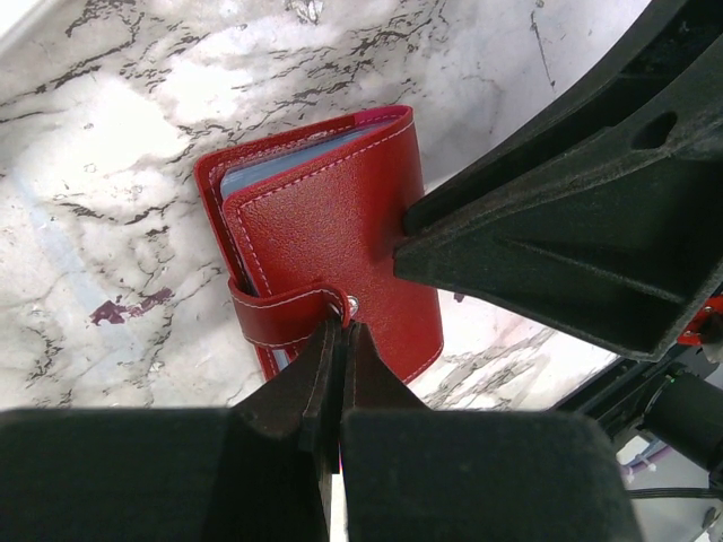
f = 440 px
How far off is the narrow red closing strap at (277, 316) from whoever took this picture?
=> about 13.6 centimeters
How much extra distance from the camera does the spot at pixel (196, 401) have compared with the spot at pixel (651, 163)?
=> about 7.5 centimeters
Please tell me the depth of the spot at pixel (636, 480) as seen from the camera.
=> about 45.1 centimeters
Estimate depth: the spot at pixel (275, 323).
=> about 13.7 centimeters
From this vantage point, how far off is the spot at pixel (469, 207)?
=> about 12.7 centimeters
